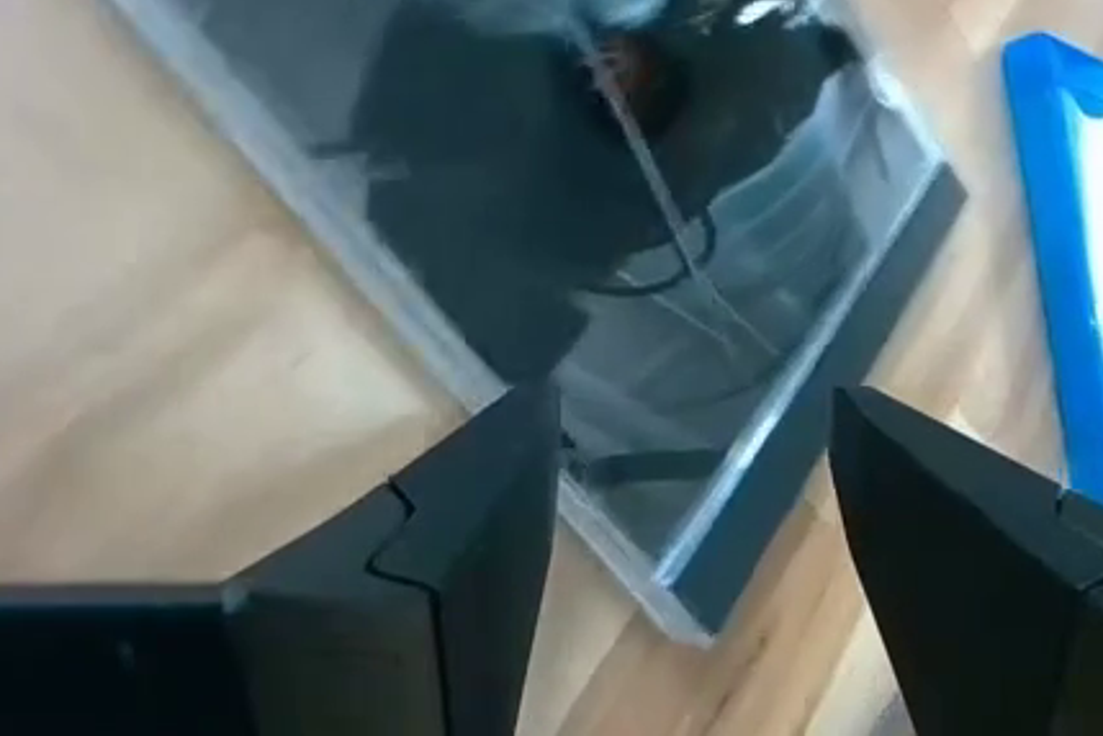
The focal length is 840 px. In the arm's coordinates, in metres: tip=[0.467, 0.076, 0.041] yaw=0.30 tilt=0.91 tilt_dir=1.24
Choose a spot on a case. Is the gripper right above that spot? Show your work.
Case: at (692, 557)
Spot straight below the gripper: (578, 452)
Offset right in the picture ≈ 0.025 m
Offset up in the picture ≈ -0.015 m
Picture right, in the arm's axes = (cos(yaw), sin(yaw)) = (cos(0.30), sin(0.30)) = (0.955, 0.296)
Picture up, in the arm's axes = (-sin(yaw), cos(yaw)) = (-0.296, 0.955)
Move = offset right × picture right + offset up × picture up = 0.025 × (0.955, 0.296) + (-0.015) × (-0.296, 0.955) = (0.028, -0.007) m
New position = tip + move = (0.467, 0.076) + (0.028, -0.007) = (0.495, 0.069) m
Distance to move = √(0.028² + (-0.007)²) = 0.029 m
Lined up (within 0.02 m)? 0.029 ≥ 0.02, so no
